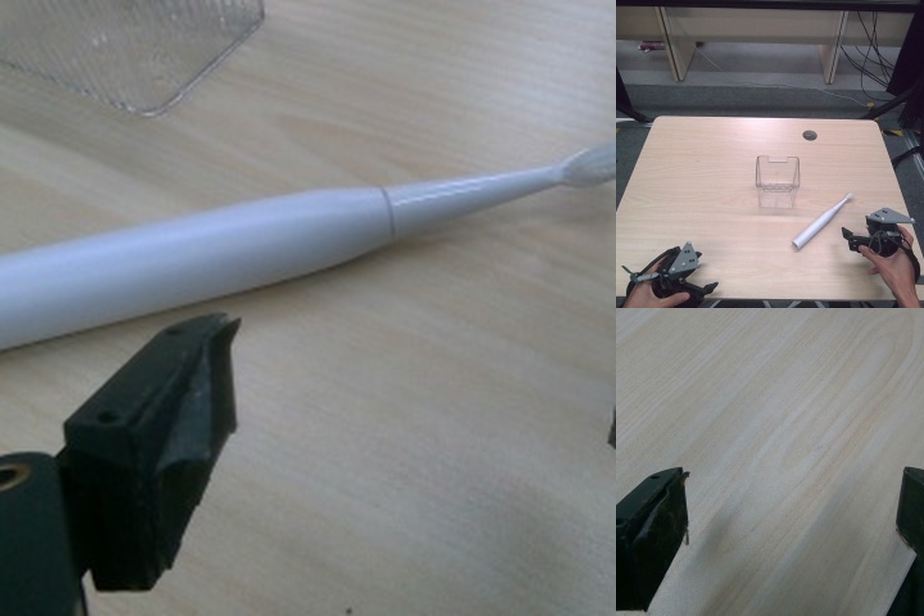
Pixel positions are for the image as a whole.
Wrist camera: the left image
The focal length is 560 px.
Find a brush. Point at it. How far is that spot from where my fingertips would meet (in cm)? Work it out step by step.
Where the fingertips would meet: pixel (420, 340), depth ≈ 11.2 cm
Brush: pixel (152, 262), depth ≈ 15.6 cm
Ahead = object depth - fingertip depth = 15.6 - 11.2 = 4.4 cm
Right of the fingertips ≈ -7.1 cm
Down from the fingertips ≈ -1.9 cm
Distance = √(ahead² + right² + down²) = √(4.4² + (-7.1)² + (-1.9)²) = 8.6 cm
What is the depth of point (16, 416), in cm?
15.1
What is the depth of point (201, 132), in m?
0.209
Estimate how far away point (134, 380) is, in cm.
7.3
